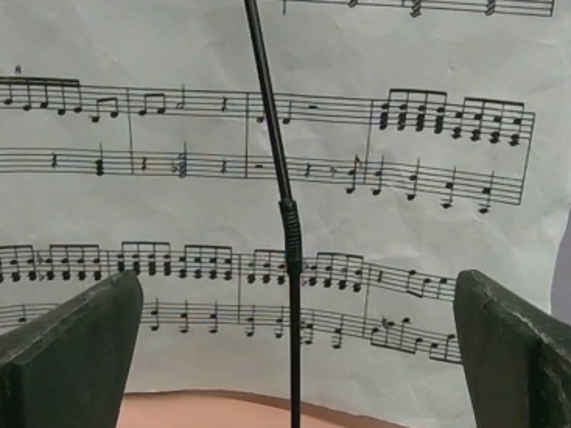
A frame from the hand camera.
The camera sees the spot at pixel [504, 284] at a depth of eighteen centimetres.
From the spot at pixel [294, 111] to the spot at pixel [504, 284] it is eight centimetres.
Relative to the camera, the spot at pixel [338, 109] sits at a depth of seventeen centimetres.
